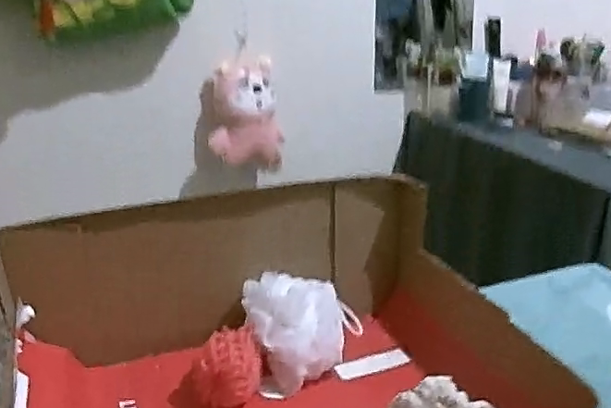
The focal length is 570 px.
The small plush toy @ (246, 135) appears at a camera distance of 46.3 inches.
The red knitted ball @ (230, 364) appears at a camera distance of 15.3 inches.
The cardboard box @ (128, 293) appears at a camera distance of 17.7 inches.
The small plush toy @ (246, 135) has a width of 4.9 inches.
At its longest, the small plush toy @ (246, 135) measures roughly 8.6 inches.
